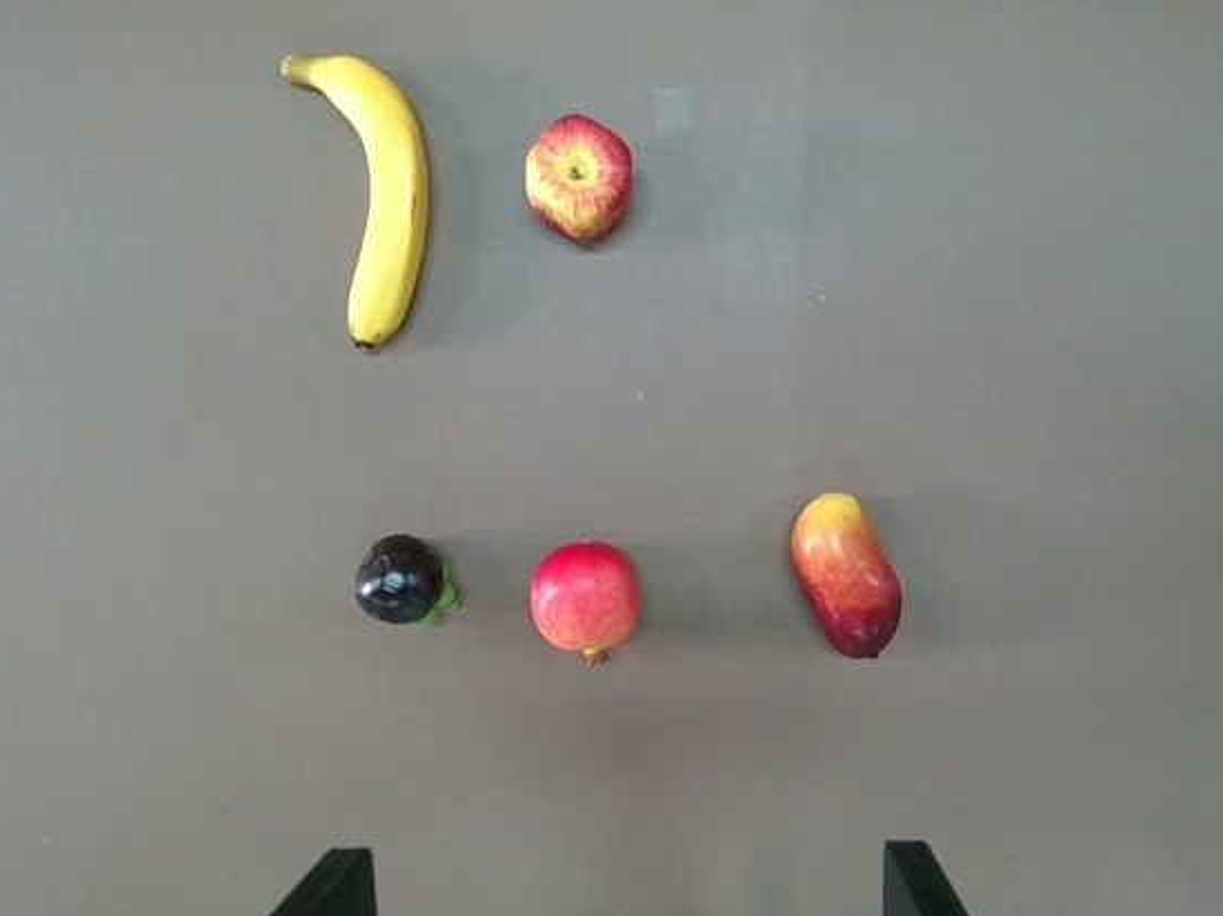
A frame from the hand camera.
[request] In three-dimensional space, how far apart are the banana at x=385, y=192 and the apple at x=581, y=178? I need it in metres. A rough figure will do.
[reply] 0.13 m
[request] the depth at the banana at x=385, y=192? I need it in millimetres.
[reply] 558 mm
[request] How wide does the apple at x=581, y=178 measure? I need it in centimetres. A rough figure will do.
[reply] 7 cm
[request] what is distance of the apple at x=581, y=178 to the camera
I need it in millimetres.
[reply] 547 mm
